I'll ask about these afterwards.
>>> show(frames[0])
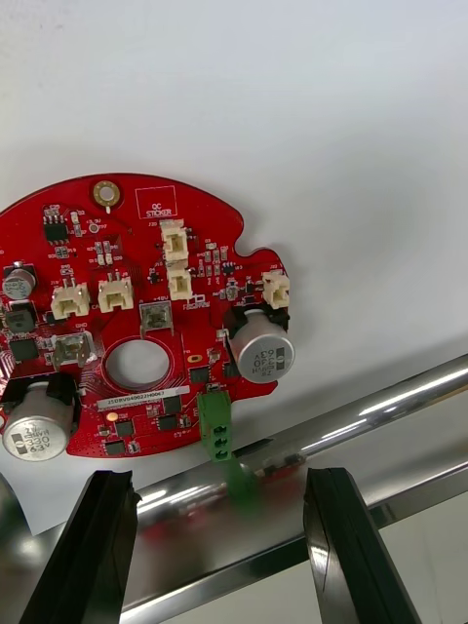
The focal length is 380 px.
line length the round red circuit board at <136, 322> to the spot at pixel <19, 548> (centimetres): 9
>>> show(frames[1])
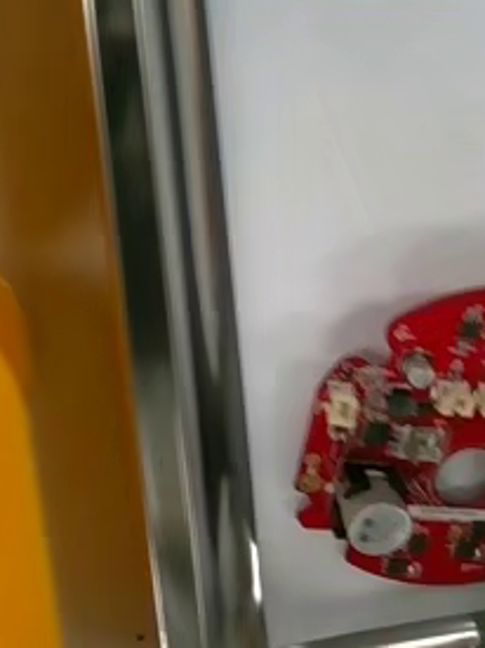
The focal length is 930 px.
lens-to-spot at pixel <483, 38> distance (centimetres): 22
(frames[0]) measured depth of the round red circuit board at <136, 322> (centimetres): 11
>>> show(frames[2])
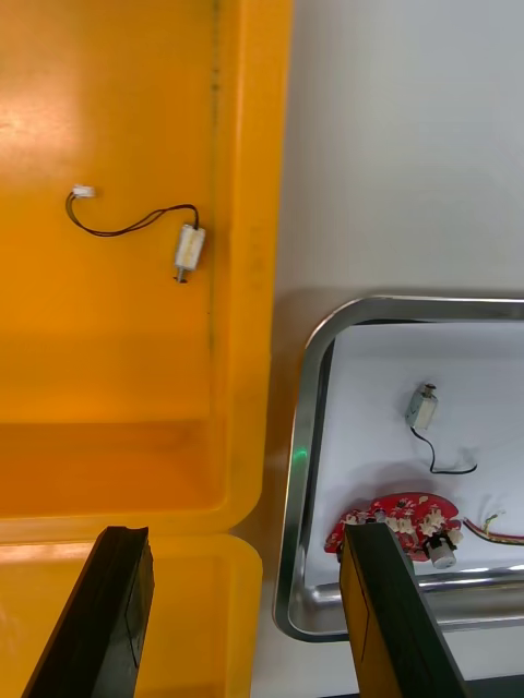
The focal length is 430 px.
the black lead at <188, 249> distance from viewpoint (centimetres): 20
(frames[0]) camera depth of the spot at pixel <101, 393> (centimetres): 11
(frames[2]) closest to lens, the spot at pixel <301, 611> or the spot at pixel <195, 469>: spot at pixel <195, 469>
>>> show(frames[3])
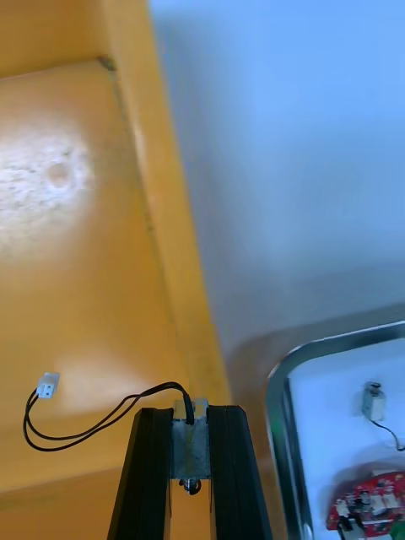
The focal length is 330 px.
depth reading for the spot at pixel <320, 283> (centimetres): 22
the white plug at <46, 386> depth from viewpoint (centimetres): 23
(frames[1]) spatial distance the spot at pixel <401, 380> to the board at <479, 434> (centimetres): 3
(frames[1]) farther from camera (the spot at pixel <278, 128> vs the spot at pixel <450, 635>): spot at pixel <450, 635>
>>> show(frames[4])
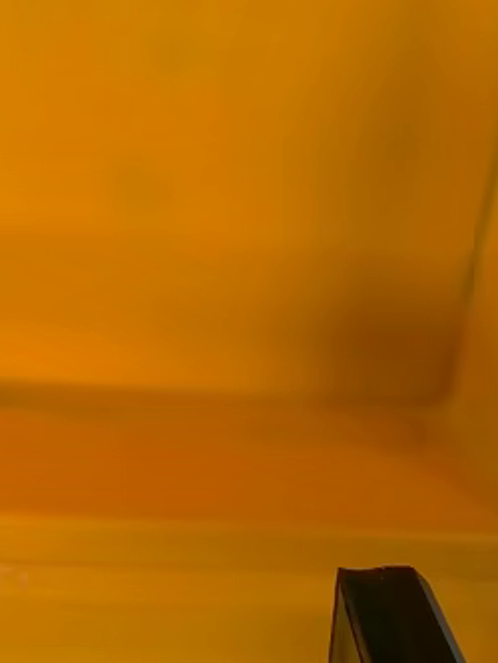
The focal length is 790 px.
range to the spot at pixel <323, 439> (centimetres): 27
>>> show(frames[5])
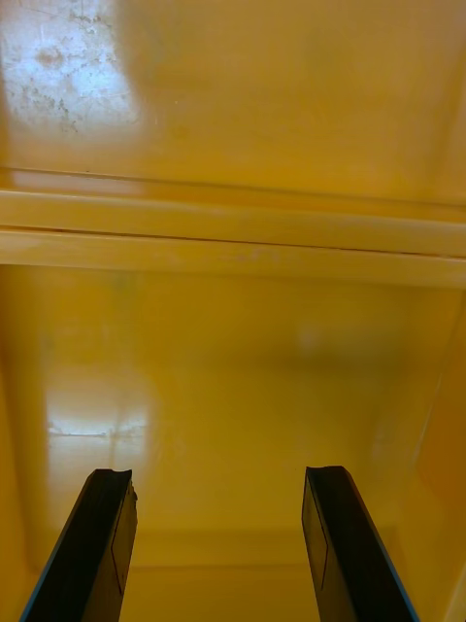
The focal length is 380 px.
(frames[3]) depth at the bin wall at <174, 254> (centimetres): 14
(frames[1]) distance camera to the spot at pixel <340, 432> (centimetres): 23
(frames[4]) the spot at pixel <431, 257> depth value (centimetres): 27
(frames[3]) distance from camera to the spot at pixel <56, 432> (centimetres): 24
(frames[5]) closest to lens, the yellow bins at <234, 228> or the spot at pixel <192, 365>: yellow bins at <234, 228>
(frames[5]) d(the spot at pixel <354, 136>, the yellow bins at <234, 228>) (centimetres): 11
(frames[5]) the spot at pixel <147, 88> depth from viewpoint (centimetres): 20
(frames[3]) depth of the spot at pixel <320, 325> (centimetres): 23
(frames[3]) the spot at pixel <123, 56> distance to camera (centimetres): 12
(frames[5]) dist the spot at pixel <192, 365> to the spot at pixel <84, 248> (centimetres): 12
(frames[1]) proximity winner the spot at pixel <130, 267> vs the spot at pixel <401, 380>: spot at pixel <130, 267>
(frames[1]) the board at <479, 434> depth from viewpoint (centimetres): 23
